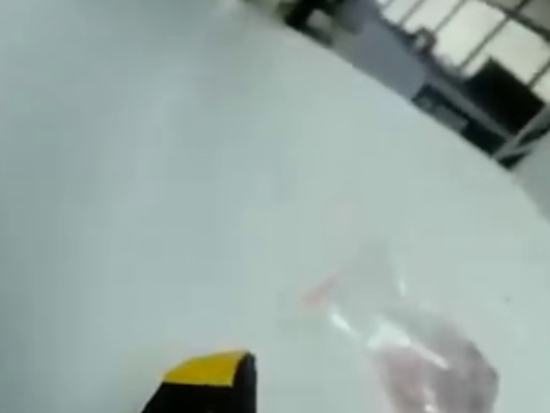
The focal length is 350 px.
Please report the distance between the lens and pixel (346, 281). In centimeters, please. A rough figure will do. Approx. 21 centimetres
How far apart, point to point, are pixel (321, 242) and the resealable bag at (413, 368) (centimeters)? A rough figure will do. Approx. 9 centimetres
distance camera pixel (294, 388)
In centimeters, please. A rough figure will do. Approx. 14 centimetres
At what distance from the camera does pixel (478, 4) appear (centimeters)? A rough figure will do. Approx. 356 centimetres
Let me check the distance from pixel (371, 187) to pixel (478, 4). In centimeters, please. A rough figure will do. Approx. 485 centimetres
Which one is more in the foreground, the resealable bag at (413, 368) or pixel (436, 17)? The resealable bag at (413, 368)
